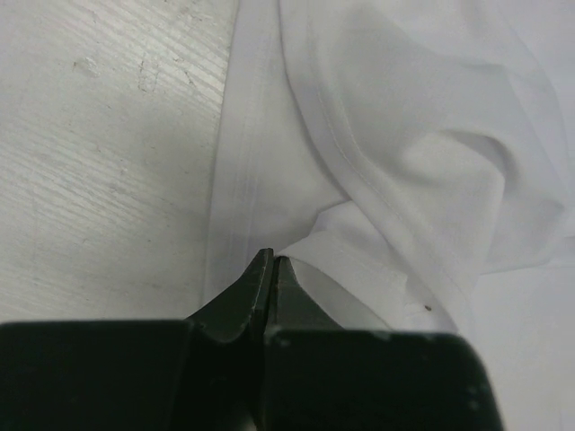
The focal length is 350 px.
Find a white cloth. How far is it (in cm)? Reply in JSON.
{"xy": [398, 126], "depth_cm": 13.5}
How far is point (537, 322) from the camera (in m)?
0.234
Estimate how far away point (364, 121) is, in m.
0.140
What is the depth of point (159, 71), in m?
0.137
